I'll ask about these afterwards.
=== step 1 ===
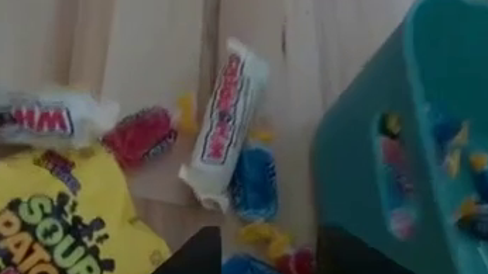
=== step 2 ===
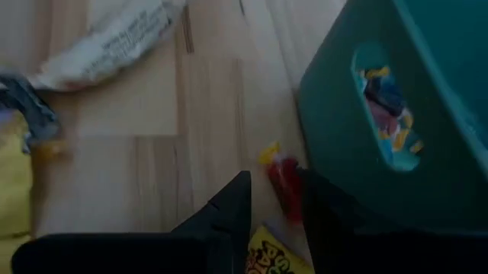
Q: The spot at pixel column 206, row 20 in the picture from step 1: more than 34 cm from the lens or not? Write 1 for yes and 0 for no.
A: 0
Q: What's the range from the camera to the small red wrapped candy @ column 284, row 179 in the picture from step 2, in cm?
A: 12.1
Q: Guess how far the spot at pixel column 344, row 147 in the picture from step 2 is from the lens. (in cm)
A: 10.5
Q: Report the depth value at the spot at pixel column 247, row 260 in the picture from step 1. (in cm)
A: 17.8
